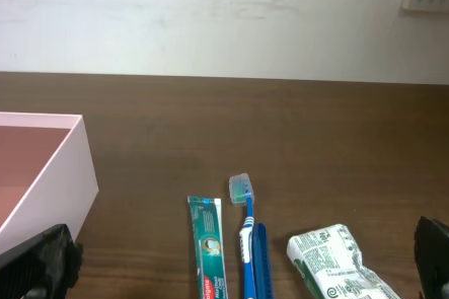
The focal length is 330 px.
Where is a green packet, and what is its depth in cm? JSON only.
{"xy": [204, 207], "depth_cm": 32.0}
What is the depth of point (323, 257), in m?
0.254
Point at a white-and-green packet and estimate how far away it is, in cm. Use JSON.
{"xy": [343, 284], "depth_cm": 23.5}
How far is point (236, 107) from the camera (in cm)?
52.2
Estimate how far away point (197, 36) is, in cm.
58.6
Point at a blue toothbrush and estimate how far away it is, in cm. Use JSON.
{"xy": [241, 195], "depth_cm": 33.5}
